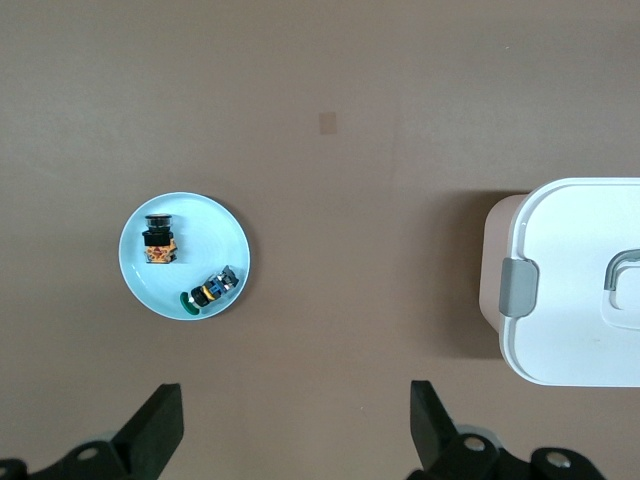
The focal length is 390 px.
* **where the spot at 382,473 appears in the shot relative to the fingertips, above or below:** below
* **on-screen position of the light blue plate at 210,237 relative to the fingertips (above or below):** above
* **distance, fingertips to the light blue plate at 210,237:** 17 inches
